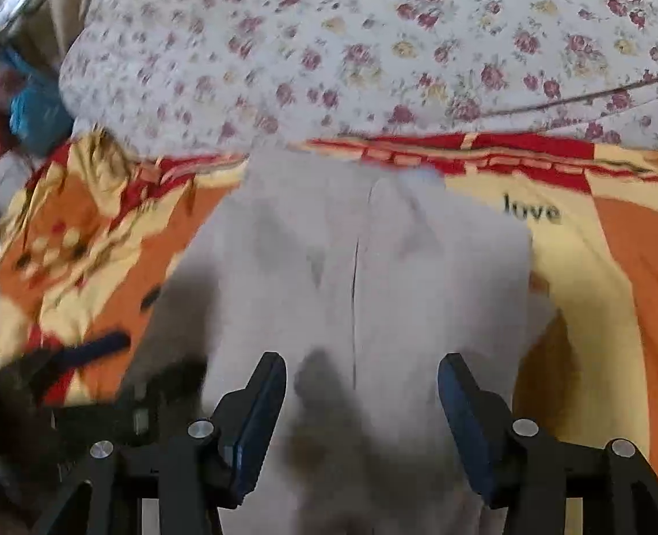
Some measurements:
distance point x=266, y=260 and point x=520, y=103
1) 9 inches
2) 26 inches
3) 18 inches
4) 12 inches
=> 4
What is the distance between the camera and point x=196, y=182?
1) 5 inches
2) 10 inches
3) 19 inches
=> 3
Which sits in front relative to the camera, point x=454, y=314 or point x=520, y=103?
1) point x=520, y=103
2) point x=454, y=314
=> 2
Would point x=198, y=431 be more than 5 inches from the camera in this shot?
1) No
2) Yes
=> 1
